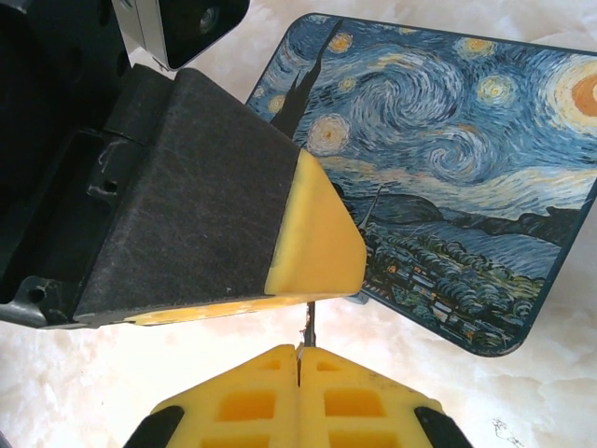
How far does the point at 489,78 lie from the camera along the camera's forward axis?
0.523 ft

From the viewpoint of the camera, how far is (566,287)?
0.622 feet

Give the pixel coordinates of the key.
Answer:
[309, 325]

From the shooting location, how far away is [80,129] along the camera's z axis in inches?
3.12

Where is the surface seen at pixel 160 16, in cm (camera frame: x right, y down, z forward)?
(-4.0, -6.2, 10.6)

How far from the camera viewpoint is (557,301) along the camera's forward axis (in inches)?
7.47

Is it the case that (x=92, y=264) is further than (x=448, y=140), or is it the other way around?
(x=448, y=140)

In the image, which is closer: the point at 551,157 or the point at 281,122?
the point at 551,157

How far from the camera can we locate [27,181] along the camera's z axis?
0.071 m

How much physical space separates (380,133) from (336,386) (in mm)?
132

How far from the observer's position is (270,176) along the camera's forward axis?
0.273 ft

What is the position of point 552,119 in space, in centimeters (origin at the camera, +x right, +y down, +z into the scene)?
(10.1, -4.3, 14.5)

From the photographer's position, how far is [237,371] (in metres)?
0.077

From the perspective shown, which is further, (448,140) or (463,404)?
(463,404)

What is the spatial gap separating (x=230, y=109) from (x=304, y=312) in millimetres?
182

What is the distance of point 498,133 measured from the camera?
0.497ft

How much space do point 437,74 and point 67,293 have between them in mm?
170

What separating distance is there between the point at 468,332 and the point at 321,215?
0.088 meters
